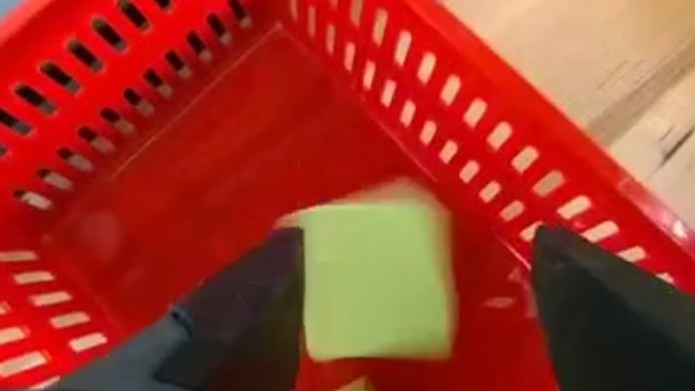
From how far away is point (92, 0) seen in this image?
5.18 inches

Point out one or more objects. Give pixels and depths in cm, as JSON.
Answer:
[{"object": "light yellow-green block", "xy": [368, 280], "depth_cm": 12.6}, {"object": "red bin", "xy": [24, 182], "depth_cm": 15.8}]

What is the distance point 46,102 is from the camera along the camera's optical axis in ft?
0.50

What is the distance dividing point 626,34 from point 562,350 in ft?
0.38

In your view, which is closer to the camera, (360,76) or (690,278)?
(690,278)

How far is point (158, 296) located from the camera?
0.563 ft

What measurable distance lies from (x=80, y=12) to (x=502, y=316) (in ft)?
0.40

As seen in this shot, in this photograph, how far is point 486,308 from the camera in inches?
6.55

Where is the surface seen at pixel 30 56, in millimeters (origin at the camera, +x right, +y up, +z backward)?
(-64, 28, -131)

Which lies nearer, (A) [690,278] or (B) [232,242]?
(A) [690,278]

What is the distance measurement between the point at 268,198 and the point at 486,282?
0.06 meters

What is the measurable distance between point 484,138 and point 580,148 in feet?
0.09

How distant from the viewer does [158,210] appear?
174mm

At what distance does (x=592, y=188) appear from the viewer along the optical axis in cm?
11.9

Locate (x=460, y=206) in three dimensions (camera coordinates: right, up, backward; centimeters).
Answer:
(3.0, -0.3, -17.0)

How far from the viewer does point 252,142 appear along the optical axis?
17.6cm

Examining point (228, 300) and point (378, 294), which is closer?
point (228, 300)

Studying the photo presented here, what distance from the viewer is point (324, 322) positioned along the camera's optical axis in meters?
0.13
